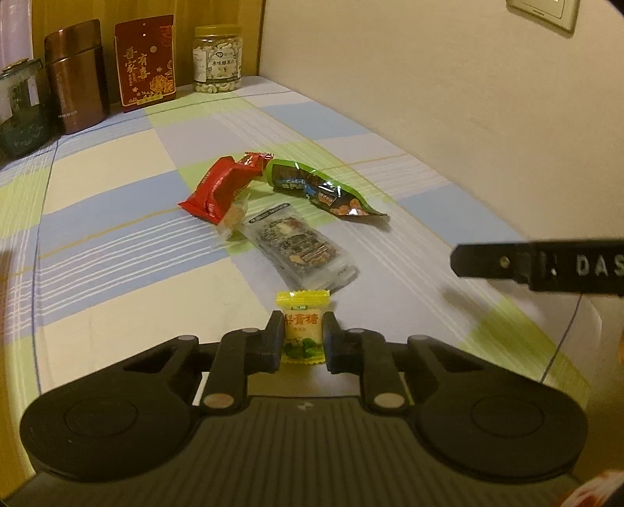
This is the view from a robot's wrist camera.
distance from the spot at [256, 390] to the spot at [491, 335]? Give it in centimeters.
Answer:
About 17.5 centimeters.
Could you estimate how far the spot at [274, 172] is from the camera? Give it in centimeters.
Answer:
It's roughly 25.3 centimeters from the lens.
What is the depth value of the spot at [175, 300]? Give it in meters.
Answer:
Around 0.181 meters.
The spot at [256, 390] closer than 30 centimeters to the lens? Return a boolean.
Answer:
true
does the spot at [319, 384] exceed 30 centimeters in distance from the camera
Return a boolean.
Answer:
false
